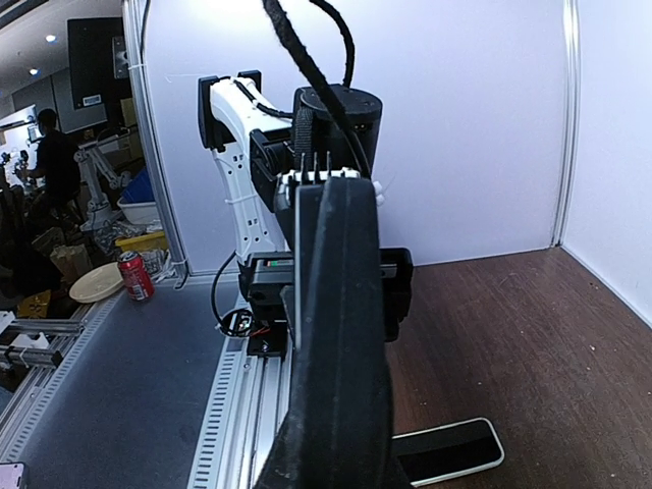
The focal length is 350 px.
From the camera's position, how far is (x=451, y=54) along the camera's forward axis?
640 millimetres

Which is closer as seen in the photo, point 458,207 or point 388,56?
point 388,56

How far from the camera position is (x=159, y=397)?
480 millimetres

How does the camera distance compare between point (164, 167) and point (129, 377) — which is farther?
point (164, 167)

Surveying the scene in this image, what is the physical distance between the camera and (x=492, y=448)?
0.348m

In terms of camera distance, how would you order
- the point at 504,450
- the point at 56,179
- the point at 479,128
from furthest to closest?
the point at 56,179, the point at 479,128, the point at 504,450

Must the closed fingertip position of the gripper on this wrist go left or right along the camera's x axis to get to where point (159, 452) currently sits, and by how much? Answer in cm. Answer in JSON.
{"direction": "left", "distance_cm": 24.4}

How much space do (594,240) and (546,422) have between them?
1.768 ft

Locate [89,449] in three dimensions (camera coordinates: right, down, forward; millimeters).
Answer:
(-369, 316, 370)

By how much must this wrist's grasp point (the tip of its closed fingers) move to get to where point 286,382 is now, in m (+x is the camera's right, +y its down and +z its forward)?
(-0.071, 0.166, 0.418)

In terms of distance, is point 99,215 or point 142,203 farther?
point 99,215

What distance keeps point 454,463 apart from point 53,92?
24.411ft

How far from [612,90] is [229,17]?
0.853 m

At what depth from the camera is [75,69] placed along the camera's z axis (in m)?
0.585

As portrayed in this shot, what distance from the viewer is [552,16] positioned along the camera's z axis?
0.595 m

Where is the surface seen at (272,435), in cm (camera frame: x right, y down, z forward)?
(-1.5, 4.8, 7.6)

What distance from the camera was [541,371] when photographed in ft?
1.496

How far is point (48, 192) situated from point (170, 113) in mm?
3128

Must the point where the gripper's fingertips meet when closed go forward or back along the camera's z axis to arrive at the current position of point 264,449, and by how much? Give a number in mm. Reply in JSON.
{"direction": "back", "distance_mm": 23}

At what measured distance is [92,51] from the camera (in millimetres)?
605

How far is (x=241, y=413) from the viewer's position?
457 millimetres

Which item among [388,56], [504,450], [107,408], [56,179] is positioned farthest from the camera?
[56,179]

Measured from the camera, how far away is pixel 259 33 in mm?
607

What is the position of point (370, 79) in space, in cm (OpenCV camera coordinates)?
(8.1, -33.6, 66.0)

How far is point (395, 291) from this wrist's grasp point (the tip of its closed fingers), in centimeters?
14.1

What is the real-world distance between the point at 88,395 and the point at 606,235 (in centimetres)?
114.0

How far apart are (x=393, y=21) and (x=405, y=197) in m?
0.392
